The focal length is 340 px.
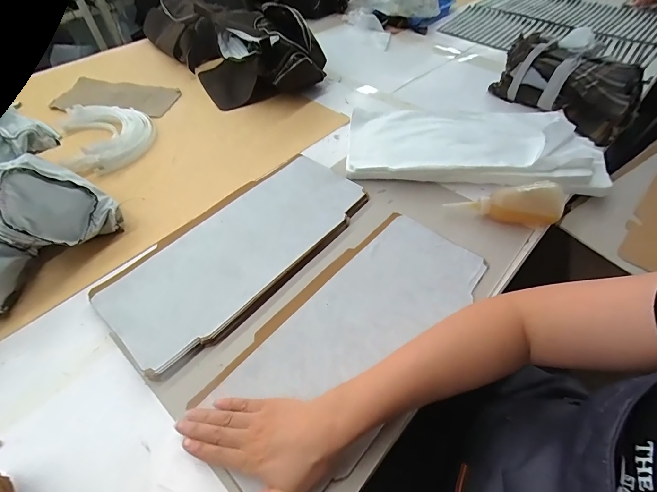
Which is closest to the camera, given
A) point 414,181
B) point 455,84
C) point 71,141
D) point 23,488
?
point 23,488

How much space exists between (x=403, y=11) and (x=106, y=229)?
102.2cm

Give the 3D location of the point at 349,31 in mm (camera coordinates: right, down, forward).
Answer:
(67, -702, 1109)

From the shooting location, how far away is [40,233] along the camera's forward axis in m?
0.47

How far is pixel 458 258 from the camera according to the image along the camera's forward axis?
1.698 ft

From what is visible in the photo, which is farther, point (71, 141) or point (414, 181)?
point (71, 141)

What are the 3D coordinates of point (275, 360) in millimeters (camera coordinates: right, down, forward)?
(-67, 146, 429)

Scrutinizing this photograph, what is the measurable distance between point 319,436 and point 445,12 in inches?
54.44

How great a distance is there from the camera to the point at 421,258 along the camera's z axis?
51.5 cm

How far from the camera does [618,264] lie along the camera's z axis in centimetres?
54.5

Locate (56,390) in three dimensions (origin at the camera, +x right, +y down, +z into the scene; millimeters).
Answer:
(-334, 177, 415)

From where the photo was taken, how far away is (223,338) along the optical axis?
453 millimetres

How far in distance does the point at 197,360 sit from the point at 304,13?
1.12 meters

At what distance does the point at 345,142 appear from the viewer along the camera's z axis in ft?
2.23

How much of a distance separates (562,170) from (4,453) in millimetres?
873

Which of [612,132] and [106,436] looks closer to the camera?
[106,436]

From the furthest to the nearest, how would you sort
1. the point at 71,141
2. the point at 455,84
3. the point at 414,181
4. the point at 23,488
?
the point at 455,84
the point at 71,141
the point at 414,181
the point at 23,488

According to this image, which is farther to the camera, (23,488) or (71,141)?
(71,141)

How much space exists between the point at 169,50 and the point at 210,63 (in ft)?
0.52

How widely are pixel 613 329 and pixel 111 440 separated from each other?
51.2cm

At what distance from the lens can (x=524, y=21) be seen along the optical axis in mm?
1172

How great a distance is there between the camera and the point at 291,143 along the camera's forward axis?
0.73 m

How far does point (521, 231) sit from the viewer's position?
0.56 m
